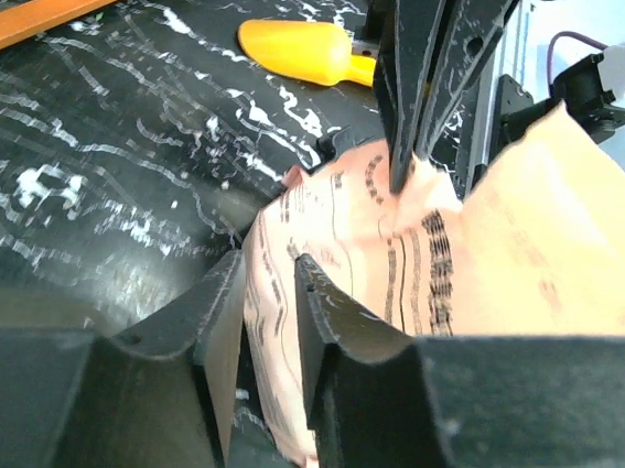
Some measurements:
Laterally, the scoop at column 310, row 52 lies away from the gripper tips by 35 mm to the right.
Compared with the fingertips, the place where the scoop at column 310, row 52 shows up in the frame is higher.
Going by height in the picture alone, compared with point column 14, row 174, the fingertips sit lower.
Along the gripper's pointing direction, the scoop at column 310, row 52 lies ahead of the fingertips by 302 mm.
